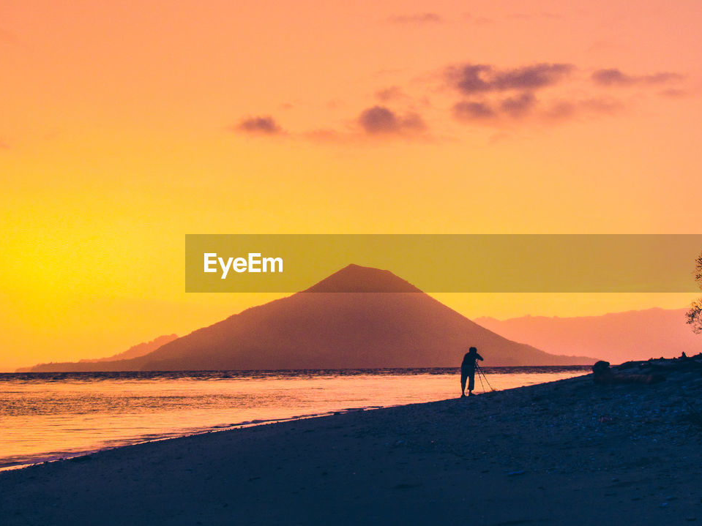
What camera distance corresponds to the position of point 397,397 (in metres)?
52.3

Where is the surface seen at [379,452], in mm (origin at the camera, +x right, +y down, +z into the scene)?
(716, 4792, 18613)

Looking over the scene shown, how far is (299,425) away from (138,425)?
43.0 ft

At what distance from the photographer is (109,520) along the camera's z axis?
14.0 m

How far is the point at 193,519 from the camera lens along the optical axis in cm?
1359

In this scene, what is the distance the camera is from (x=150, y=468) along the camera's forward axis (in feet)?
63.6

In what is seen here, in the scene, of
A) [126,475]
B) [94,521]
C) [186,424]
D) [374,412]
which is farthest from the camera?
[186,424]

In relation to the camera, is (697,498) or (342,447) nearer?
(697,498)

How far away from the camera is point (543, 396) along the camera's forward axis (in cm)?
2407

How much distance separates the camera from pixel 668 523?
1080cm

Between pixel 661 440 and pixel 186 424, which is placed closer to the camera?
pixel 661 440

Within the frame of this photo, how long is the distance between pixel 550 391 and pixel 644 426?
7.89 metres

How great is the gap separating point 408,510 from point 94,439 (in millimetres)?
20519

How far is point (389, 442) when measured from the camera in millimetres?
19843

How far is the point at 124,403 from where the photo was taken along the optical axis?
183ft

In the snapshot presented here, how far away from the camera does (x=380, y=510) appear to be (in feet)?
44.1

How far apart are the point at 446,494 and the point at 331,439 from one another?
7868 mm

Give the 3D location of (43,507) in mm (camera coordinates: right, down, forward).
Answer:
(-6542, 5205, 15430)

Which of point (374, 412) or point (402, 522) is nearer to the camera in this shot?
point (402, 522)

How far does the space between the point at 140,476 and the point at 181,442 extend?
628 centimetres

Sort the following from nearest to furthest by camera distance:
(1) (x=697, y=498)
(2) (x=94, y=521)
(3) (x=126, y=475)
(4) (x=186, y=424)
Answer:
(1) (x=697, y=498), (2) (x=94, y=521), (3) (x=126, y=475), (4) (x=186, y=424)

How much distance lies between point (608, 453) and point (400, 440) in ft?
20.4

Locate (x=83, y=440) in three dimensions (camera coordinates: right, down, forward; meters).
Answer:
(-11.00, 7.28, 29.84)
